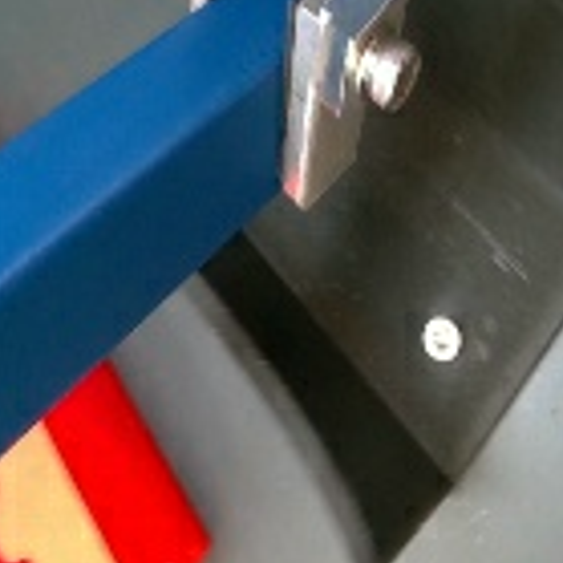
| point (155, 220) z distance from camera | 11.8 cm |
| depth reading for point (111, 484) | 22.6 cm |
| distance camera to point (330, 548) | 22.3 cm |
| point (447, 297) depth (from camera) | 19.8 cm |
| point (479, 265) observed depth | 19.4 cm |
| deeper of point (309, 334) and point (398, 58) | point (309, 334) |
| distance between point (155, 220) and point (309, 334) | 9.6 cm |
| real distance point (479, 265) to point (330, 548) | 8.9 cm |
